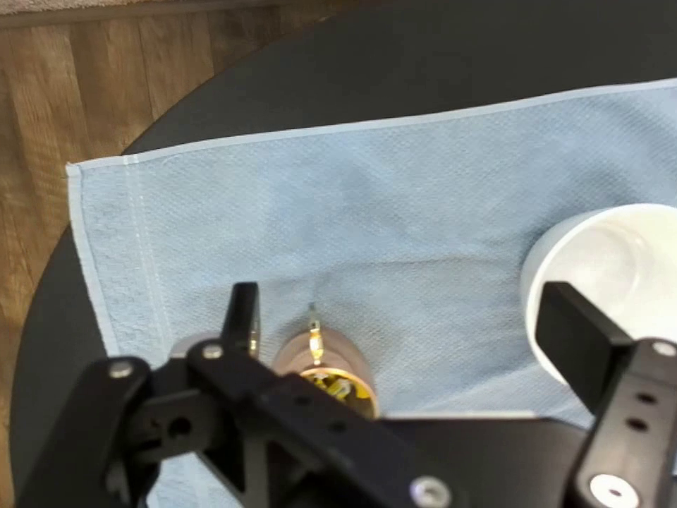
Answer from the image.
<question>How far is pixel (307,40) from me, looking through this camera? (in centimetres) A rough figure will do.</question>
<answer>41 centimetres.</answer>
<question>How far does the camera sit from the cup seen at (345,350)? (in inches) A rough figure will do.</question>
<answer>17 inches.</answer>
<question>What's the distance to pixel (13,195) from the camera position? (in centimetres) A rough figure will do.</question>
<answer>115 centimetres.</answer>
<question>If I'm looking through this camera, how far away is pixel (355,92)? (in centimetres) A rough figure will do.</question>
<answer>43 centimetres.</answer>
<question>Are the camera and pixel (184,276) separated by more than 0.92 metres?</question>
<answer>No.</answer>
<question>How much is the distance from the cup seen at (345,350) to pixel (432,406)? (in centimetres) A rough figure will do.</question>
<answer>14 centimetres.</answer>
